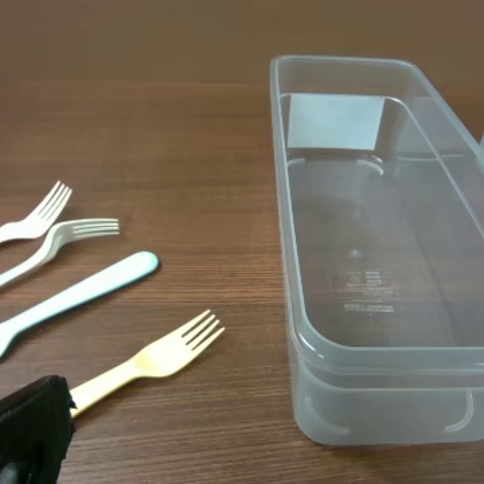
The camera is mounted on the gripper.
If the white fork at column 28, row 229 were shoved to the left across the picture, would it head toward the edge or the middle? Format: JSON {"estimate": "the edge"}
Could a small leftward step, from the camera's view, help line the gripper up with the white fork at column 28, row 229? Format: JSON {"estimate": "yes"}
